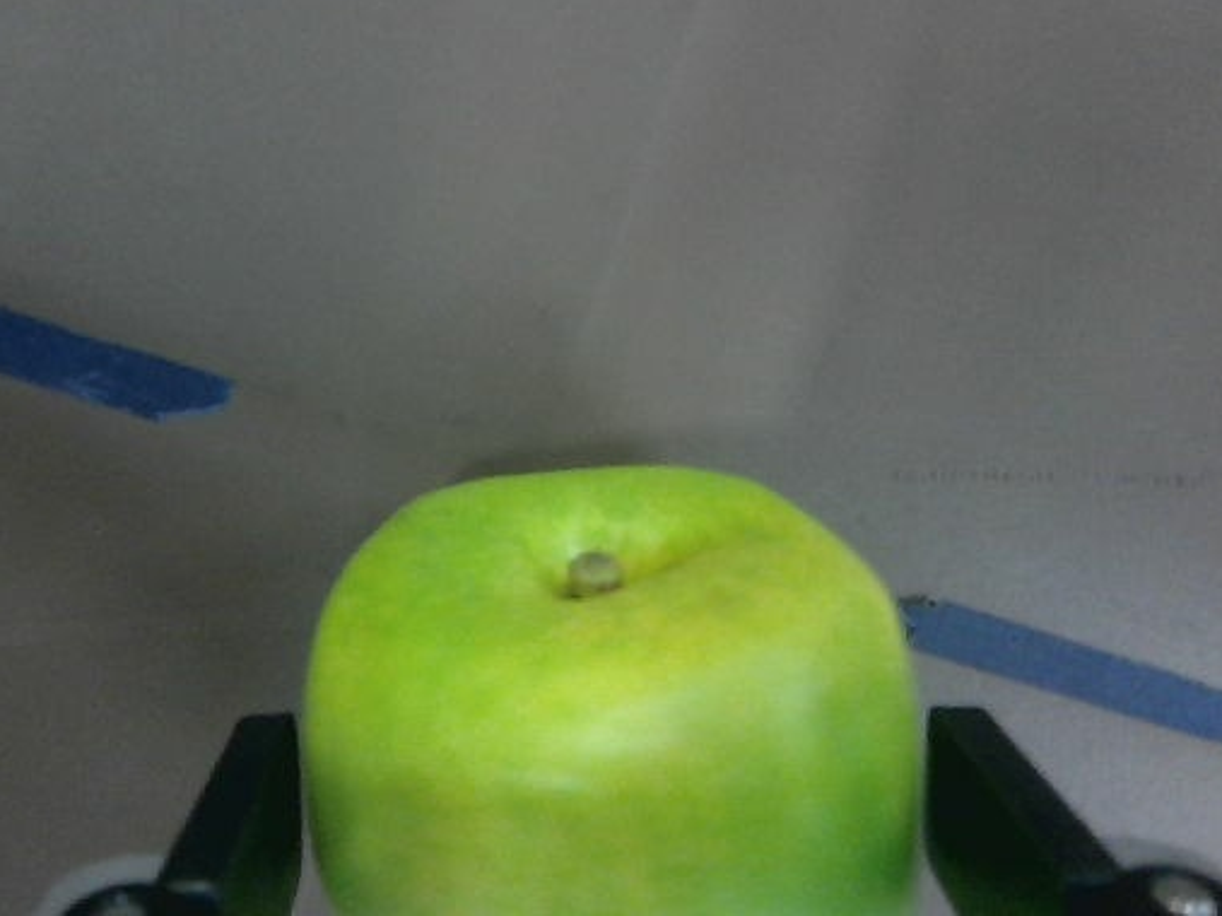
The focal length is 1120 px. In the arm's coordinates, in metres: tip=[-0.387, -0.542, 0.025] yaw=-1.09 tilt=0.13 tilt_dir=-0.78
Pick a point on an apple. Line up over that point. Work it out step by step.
Apple: pixel (611, 702)
Spot straight below the gripper: (606, 742)
Error right in the picture ≈ -0.005 m
Error up in the picture ≈ 0.019 m
Picture right, in the arm's axes = (cos(yaw), sin(yaw)) = (cos(-1.09), sin(-1.09)) = (0.462, -0.887)
Picture up, in the arm's axes = (-sin(yaw), cos(yaw)) = (0.887, 0.462)
Move = error right * picture right + error up * picture up = -0.005 * (0.462, -0.887) + 0.019 * (0.887, 0.462) = (0.015, 0.013) m
Goal = tip + move = (-0.387, -0.542) + (0.015, 0.013) = (-0.372, -0.529) m
Length of the move = sqrt(0.015^2 + 0.013^2) = 0.01985 m
Lined up before the move (within 0.02 m)? 0.01985 < 0.02, so yes
